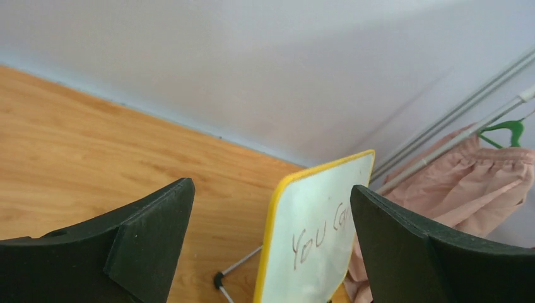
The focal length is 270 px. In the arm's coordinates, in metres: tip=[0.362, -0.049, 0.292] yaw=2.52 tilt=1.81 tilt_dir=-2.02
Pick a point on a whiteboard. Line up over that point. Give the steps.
Whiteboard: at (309, 233)
Spot straight below the gripper: below the picture
Gap right in the picture ≈ 0.125 m
Gap up in the picture ≈ 0.103 m
Picture right, in the arm's axes = (cos(yaw), sin(yaw)) = (cos(2.52), sin(2.52)) = (-0.813, 0.582)
Picture up, in the arm's axes = (-sin(yaw), cos(yaw)) = (-0.582, -0.813)
Move = gap right · picture right + gap up · picture up = 0.125 · (-0.813, 0.582) + 0.103 · (-0.582, -0.813) = (-0.162, -0.011) m
Goal = tip + move = (0.362, -0.049) + (-0.162, -0.011) = (0.200, -0.060) m
Distance to move = √((-0.162)² + (-0.011)²) = 0.162 m
Lined up already (within 0.02 m)? 0.162 ≥ 0.02, so no
